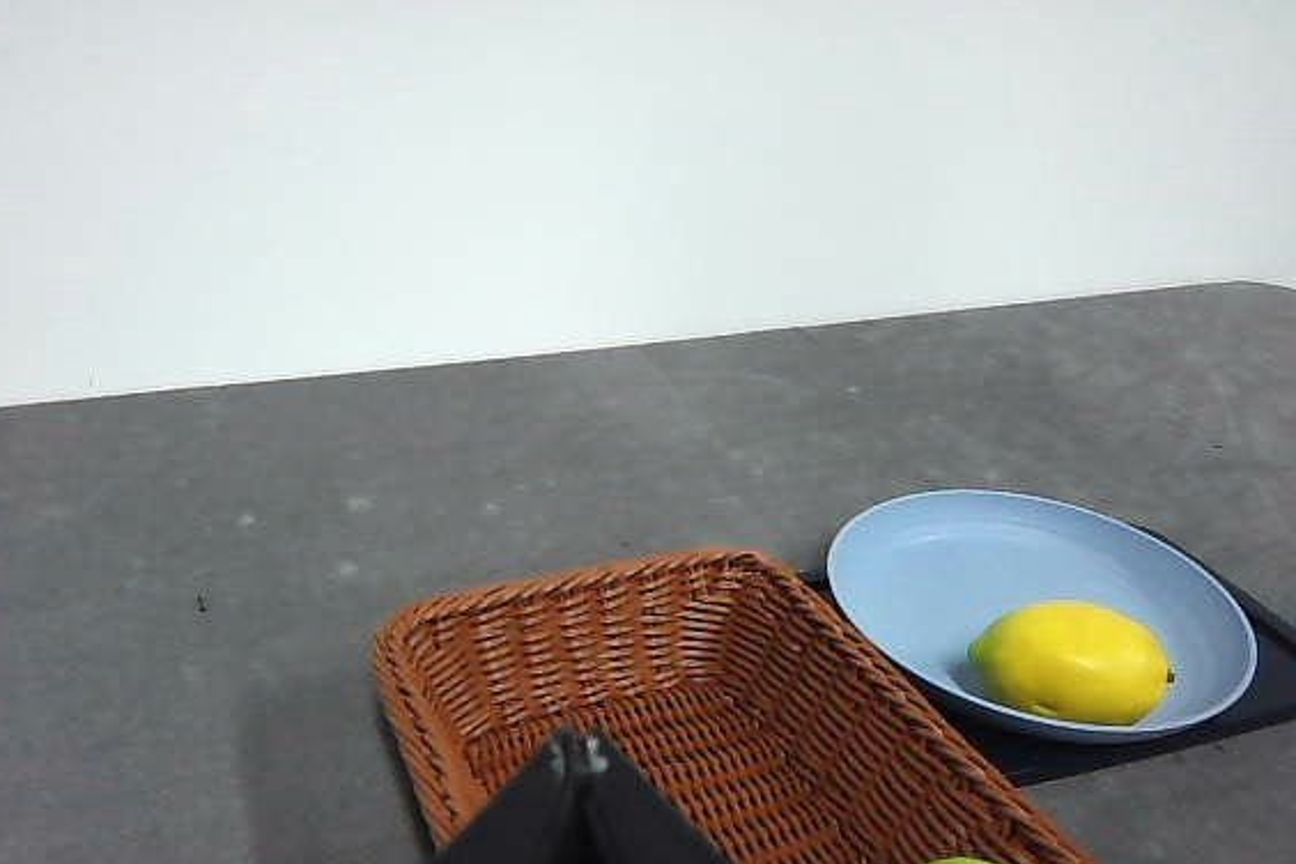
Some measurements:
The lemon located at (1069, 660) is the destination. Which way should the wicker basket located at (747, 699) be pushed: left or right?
right
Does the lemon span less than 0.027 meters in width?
no
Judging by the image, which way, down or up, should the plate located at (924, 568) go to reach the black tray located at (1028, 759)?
down
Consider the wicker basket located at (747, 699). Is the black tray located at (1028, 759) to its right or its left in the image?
right
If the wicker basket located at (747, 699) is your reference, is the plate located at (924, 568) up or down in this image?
up
